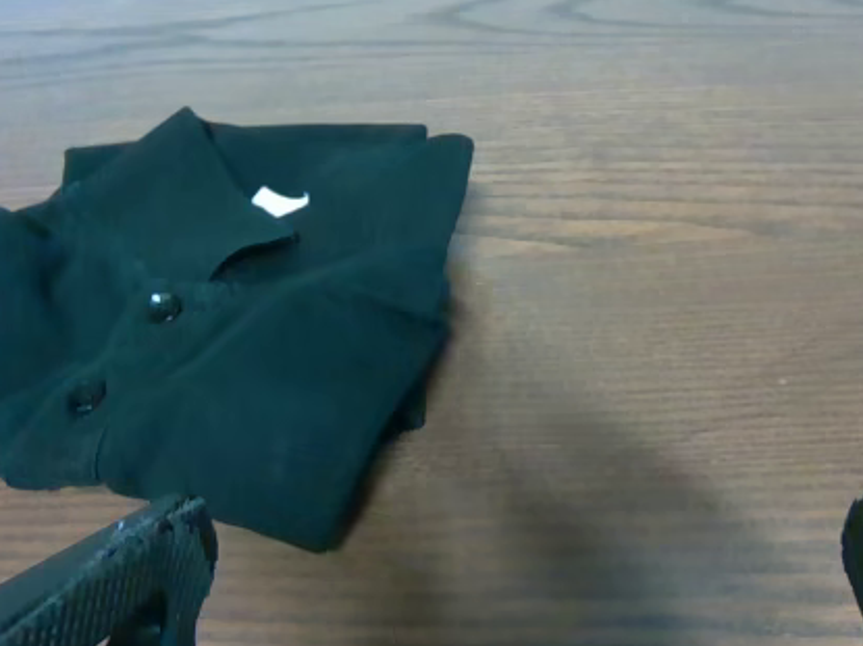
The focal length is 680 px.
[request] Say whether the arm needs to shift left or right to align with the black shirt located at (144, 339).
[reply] Left.
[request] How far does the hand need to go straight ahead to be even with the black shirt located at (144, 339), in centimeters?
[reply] 12.4 centimeters.
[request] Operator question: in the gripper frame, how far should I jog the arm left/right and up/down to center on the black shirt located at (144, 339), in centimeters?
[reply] Left 12.8 centimeters, down 4.2 centimeters.
